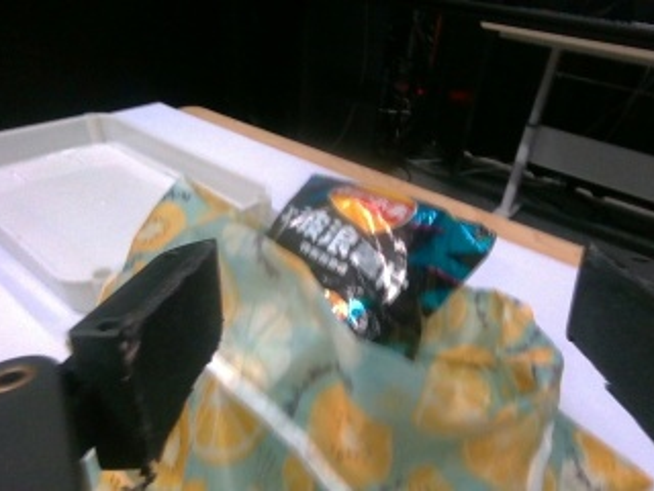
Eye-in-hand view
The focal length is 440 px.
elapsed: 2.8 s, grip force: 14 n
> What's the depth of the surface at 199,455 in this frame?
195 mm, roughly.
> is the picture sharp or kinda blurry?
a bit soft and blurry
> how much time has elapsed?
2.8 s
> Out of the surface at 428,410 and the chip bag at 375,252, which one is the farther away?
The chip bag at 375,252 is more distant.
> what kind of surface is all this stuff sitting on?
a white tabletop with a wooden edge
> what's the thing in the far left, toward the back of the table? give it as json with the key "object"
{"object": "white tray"}
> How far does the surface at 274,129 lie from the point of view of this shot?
Roughly 1783 mm from the viewpoint.
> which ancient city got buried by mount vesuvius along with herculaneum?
pompeii
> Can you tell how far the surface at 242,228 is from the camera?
Around 224 mm.
